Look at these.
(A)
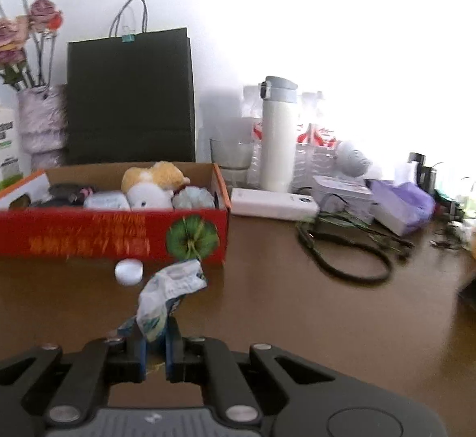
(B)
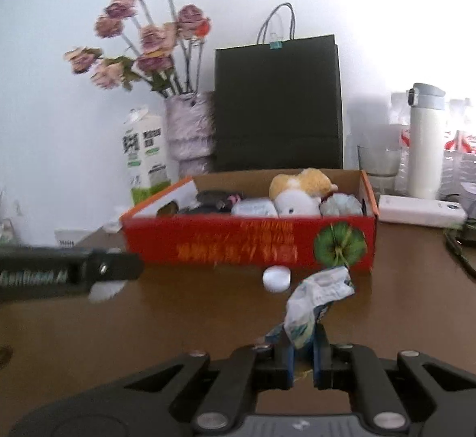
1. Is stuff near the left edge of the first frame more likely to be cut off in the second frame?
No.
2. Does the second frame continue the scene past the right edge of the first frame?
No.
